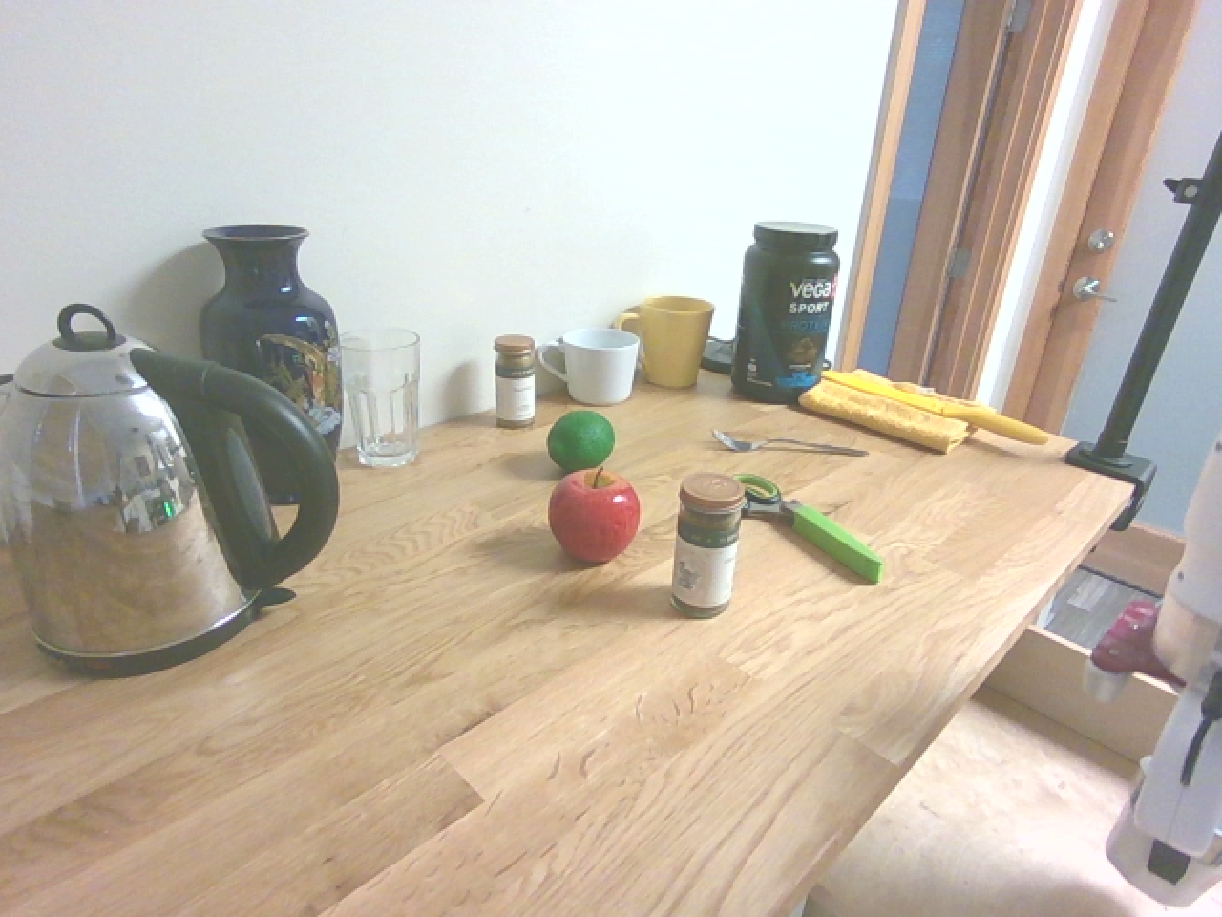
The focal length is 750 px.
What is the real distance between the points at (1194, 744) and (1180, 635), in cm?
7.7
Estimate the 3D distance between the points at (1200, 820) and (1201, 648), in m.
0.097
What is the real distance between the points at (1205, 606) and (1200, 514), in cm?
5.5
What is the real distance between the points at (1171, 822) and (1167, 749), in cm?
4.3
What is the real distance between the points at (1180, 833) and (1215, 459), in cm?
21.8
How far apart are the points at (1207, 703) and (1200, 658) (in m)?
0.041
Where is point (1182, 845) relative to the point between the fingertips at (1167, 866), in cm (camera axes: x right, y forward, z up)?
-7.0, -10.5, 7.0
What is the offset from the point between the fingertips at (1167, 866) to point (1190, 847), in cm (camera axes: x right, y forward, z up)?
-6.7, -10.8, 7.0
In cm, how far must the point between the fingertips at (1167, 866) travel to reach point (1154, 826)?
14.7
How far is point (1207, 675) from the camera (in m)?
0.450
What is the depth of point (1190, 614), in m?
0.455
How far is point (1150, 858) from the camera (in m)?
0.535
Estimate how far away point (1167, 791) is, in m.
0.431
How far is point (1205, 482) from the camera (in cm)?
44.6
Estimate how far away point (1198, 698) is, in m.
0.452
